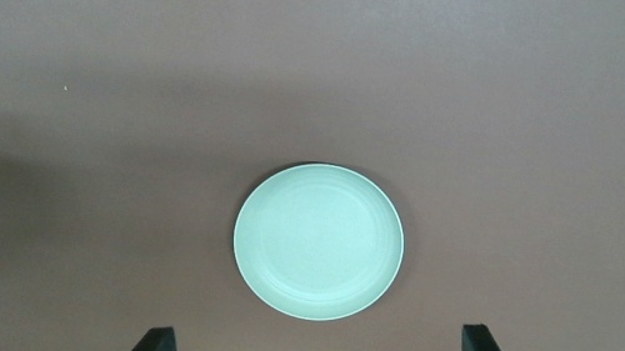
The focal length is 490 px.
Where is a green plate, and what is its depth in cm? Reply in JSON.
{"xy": [320, 242], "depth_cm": 65.4}
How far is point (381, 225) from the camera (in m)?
0.644
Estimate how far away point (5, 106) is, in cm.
61.3
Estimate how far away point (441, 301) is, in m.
0.687
